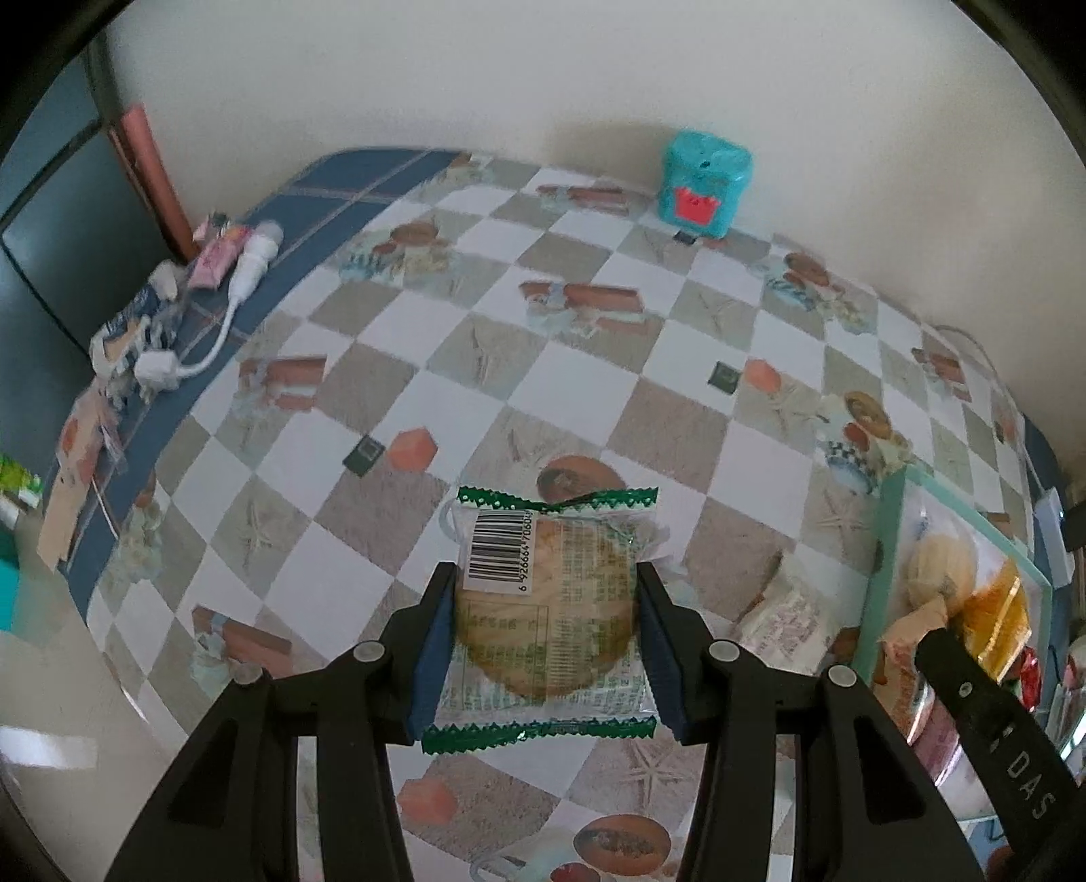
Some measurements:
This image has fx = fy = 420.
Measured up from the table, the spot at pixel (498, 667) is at 4.3 inches.
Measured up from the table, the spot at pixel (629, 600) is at 4.3 inches.
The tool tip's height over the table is 3.2 inches.
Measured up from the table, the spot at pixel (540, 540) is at 4.3 inches.
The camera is 8.4 inches above the table.
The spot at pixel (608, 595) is 4.3 inches above the table.
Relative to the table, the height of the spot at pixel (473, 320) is 0.0 inches.
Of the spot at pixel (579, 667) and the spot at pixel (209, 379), the spot at pixel (579, 667) is higher.
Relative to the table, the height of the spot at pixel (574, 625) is 4.3 inches.
